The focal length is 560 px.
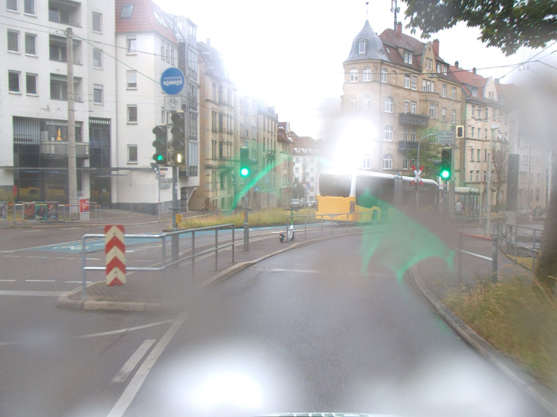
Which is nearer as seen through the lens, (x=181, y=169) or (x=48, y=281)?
(x=48, y=281)

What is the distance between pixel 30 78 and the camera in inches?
1638

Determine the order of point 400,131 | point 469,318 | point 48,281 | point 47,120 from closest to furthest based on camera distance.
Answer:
point 469,318
point 48,281
point 47,120
point 400,131

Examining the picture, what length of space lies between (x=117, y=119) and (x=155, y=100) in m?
3.65

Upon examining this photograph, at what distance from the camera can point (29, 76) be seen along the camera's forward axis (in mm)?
41515

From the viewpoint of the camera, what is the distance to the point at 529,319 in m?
5.39

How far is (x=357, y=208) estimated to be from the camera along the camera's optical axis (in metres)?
33.0

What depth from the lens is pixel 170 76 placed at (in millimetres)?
12370

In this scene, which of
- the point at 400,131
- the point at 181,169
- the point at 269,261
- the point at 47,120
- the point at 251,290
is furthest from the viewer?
the point at 400,131

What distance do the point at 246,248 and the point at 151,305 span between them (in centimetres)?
938

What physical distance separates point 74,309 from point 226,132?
61.3 metres

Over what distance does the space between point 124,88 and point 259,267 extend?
1521 inches

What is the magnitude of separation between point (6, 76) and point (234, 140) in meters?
40.8

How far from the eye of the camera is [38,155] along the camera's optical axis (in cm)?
4315

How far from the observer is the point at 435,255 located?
55.1 feet

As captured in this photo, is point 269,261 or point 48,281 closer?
point 48,281

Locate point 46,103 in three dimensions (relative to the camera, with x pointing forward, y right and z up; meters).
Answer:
(42.53, -17.32, 7.50)

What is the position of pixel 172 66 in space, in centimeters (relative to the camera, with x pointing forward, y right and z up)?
(1232, -231, 297)

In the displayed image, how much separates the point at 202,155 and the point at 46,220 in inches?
1444

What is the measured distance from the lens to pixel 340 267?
526 inches

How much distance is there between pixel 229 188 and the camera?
73879 mm

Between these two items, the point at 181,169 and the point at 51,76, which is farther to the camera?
the point at 181,169

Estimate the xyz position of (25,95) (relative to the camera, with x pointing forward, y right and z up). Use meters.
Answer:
(41.28, -18.34, 7.83)
